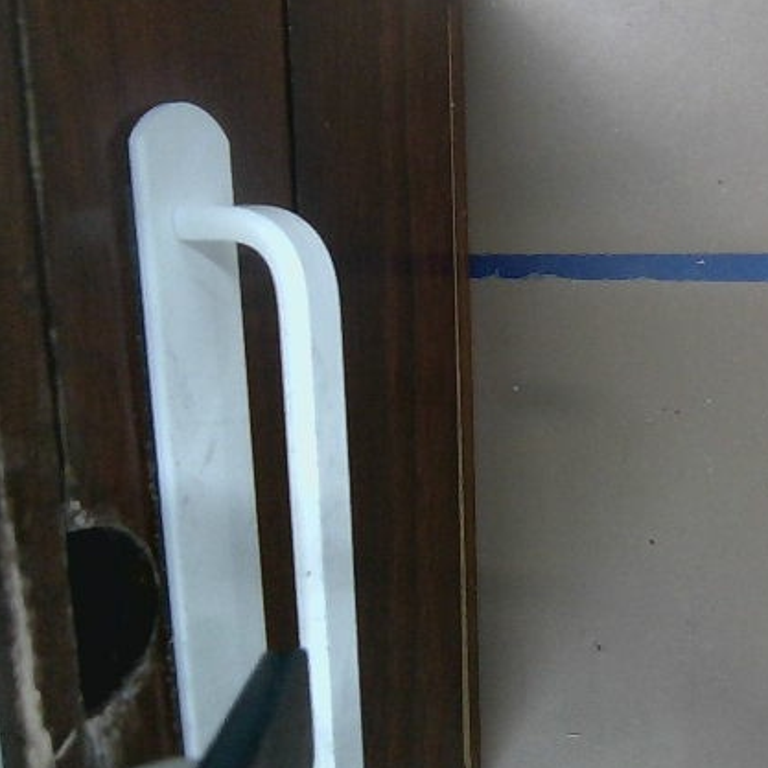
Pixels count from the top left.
Is the white bar handle at (x=306, y=459) higher or lower than the gripper's aim point in the wrist camera, and by what distance (cm)? Return JSON. Positive means down. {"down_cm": -3.4}
need to line up on the drawer at (x=369, y=277), how much each way
Give it in cm. Return JSON. Count left and down as positive. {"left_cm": 5.3, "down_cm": -7.1}
Is the gripper to the left of the white bar handle at (x=306, y=459) in the image? Return JSON. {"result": false}
If the gripper moves 5cm in the direction it points, is it still short of the drawer at (x=369, y=277), or not? Return JSON. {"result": true}
Along the direction of approach, how far does the white bar handle at (x=306, y=459) lie ahead of the tips (cm)? Return JSON. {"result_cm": 2.1}
